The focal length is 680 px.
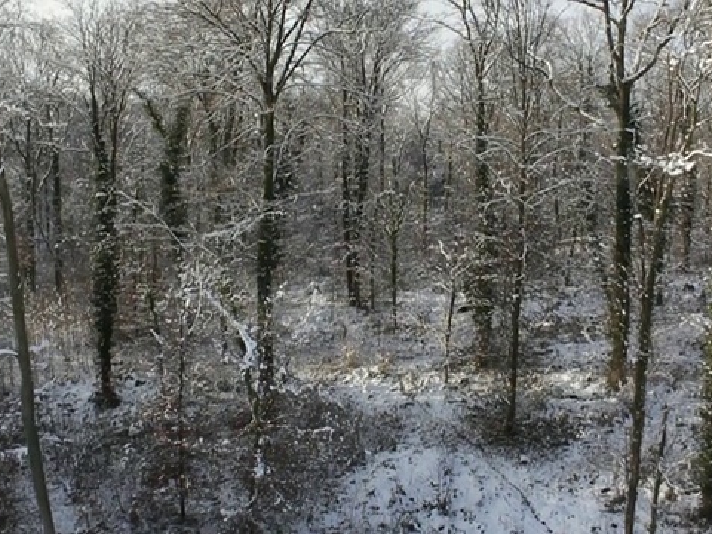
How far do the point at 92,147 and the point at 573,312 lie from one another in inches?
602

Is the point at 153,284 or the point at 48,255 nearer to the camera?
the point at 153,284

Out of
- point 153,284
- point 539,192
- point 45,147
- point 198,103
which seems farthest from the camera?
point 45,147

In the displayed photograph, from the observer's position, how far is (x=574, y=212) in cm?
2418

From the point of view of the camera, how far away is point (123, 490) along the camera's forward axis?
44.2 ft

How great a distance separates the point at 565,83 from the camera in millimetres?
27669

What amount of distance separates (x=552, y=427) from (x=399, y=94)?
17.8m

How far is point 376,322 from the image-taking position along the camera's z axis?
21.8 metres

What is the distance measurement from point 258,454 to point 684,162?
25.7 feet

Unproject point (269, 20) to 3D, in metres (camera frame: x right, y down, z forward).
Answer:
(-1.57, -4.47, 12.46)

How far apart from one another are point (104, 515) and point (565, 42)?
2523 cm

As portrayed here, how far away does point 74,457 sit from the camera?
46.5ft

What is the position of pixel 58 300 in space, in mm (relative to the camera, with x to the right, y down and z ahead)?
(-9098, 1023, 21306)

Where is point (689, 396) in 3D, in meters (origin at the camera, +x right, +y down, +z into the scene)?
(7.06, 2.75, 14.24)

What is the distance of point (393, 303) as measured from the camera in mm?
22173

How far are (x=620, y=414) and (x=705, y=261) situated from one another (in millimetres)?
17654

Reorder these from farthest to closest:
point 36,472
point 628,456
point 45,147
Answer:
point 45,147 → point 628,456 → point 36,472

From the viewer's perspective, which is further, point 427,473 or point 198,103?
point 198,103

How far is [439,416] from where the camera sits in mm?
14763

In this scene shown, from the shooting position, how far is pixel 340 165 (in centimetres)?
2638

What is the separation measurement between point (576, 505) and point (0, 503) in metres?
10.5

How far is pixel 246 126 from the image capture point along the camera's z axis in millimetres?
15296
